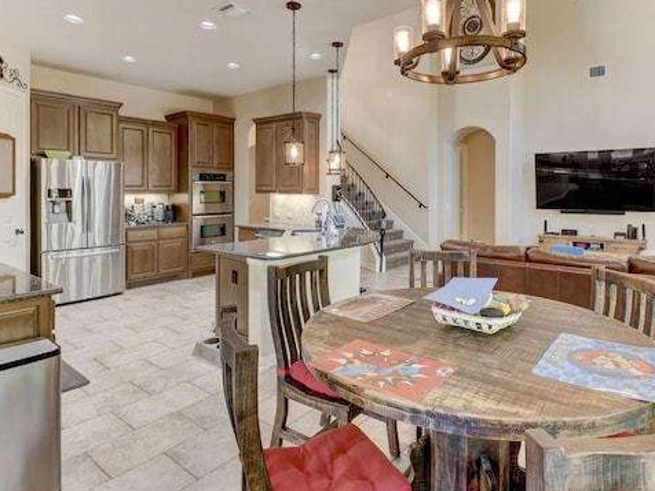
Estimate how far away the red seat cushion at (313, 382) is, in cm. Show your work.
Opposite edges: (298, 360), (337, 398)
Physical span ≈ 25.2 cm
Span in the image = √((337 - 298)² + (398 - 360)²) = 54 px
Focal length ≈ 420 px
Depth = focal length · physical span / span in the image = 420 · 25.2 / 54 = 196.0 cm
